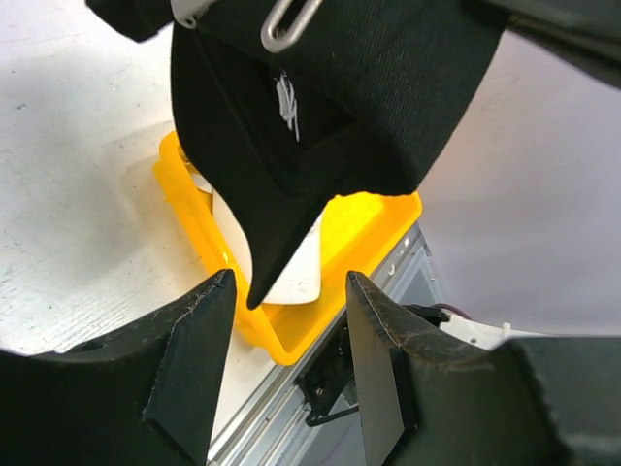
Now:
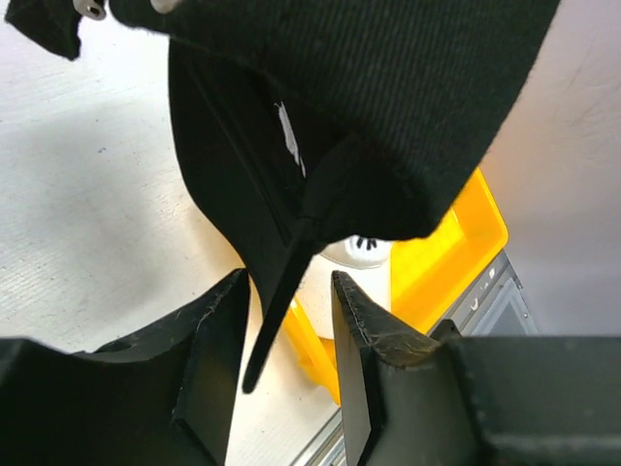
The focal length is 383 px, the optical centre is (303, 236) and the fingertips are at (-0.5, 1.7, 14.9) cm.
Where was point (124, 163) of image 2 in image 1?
[48, 123]
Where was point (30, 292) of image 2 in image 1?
out of view
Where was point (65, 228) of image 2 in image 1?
out of view
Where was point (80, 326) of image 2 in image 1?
[5, 298]
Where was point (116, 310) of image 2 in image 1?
[47, 280]
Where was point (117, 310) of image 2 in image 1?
[48, 280]
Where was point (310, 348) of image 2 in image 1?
[251, 313]
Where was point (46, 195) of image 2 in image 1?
out of view
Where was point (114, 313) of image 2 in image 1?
[45, 283]
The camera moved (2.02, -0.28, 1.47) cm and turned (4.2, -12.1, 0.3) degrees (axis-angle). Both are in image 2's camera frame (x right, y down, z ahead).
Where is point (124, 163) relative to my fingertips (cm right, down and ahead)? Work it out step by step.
Match in image 1: (48, 123)
Lens distortion: small
Without the rotation = (48, 123) rotated by (-4.2, 12.1, -0.3) degrees = (154, 164)
Parallax in x = 154 - 124 = 30 px
Pixels from centre = 154 - 303 = -149 px
Depth = (focal length * move right - pixels from centre * move ahead) / parallax = (383 * 2.02 - (-149) * 1.47) / 30 = (773.66 - (-219.03)) / 30 = 992.69 / 30 = 33.1 cm
Right of the camera ~ -15.6 cm
Down from the camera ~ -6.4 cm
From the fingertips = (right, down, depth) - fingertips = (-15.6, -6.4, 33.1) - (-0.5, 1.7, 14.9) = (-15.1, -8.1, 18.2) cm
Between the fingers? no
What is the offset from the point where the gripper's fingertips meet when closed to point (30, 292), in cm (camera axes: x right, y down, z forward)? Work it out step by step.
Match in image 1: out of view, so can't triangulate
Depth ~ 28.2 cm
Right of the camera ~ -20.4 cm
Down from the camera ~ 4.2 cm
From the fingertips = (right, down, depth) - fingertips = (-20.4, 4.2, 28.2) - (-0.5, 1.7, 14.9) = (-19.9, 2.5, 13.3) cm
Between the fingers? no
